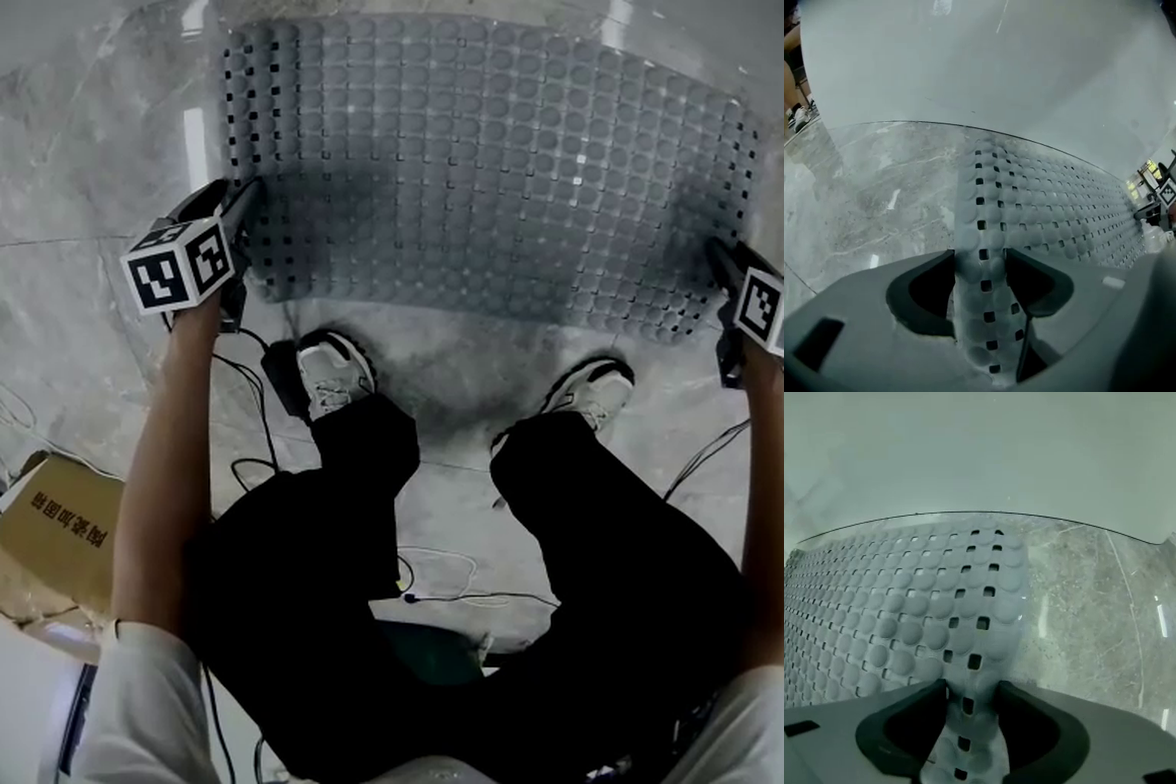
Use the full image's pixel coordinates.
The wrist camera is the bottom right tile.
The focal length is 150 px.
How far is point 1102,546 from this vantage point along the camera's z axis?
15.6 cm

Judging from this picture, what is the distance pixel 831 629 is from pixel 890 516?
0.21 metres

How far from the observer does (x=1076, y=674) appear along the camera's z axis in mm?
100

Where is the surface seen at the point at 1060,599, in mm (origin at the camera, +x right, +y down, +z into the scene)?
(74, 10, 132)

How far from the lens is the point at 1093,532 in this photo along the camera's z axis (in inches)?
6.60

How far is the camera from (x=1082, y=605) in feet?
0.42

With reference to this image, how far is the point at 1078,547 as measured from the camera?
0.521 feet

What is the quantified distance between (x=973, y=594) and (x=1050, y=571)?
8.4 cm

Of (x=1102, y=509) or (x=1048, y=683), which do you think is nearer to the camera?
(x=1048, y=683)

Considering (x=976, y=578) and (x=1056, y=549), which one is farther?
(x=1056, y=549)

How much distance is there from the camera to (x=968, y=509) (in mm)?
205

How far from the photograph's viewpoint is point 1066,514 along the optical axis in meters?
0.17

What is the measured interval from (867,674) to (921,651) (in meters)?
0.06

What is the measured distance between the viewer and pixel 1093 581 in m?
0.14

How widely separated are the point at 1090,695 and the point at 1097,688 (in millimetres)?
14

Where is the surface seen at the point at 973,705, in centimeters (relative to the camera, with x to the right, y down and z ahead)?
(-0.4, 8.3, 8.9)

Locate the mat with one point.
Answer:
(978, 640)

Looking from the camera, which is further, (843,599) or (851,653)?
(843,599)
